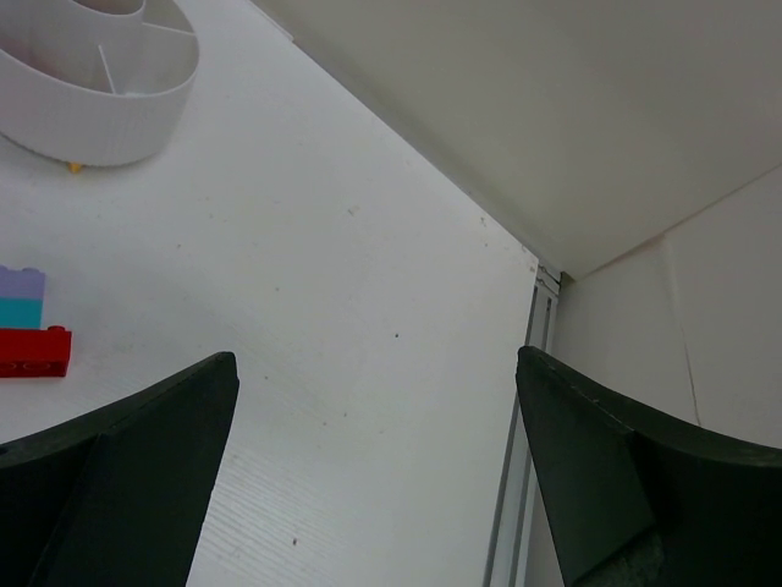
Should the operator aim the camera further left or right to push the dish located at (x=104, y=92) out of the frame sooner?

Right.

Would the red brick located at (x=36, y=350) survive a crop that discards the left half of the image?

No.

